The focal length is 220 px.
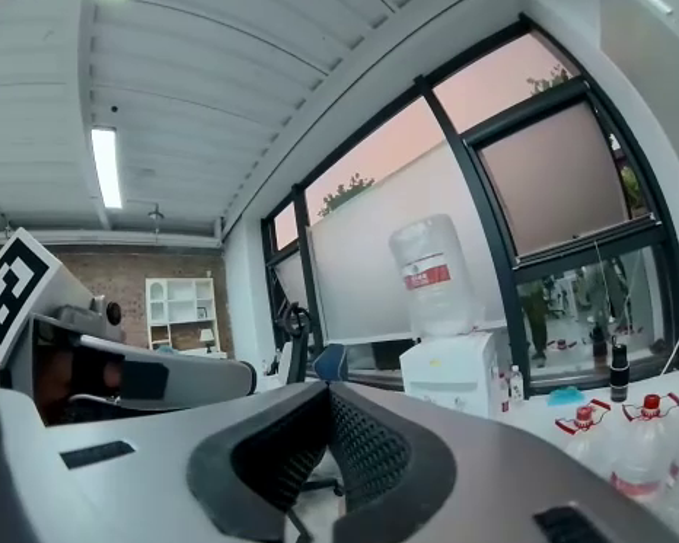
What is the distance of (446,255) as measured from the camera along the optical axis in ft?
2.478

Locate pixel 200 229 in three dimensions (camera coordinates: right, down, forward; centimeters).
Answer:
(-243.0, -75.7, 345.0)

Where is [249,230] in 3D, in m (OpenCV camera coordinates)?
(-1.345, -0.621, 3.152)

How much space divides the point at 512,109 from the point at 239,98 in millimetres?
2091

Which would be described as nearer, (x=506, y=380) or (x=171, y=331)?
(x=506, y=380)

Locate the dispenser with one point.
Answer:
[458,367]

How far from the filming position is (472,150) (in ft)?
3.851

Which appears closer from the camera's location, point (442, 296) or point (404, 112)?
point (442, 296)

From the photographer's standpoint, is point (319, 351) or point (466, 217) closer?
point (466, 217)

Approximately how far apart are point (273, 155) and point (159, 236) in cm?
231.0

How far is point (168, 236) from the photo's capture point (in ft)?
9.814

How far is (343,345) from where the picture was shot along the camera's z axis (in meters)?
1.589

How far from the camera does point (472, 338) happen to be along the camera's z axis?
27.57 inches

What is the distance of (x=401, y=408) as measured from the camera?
0.075m

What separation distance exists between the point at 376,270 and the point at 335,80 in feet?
5.450

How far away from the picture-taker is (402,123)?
1.605 meters

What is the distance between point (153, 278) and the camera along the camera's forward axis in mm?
2807

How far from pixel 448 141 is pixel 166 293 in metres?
3.901
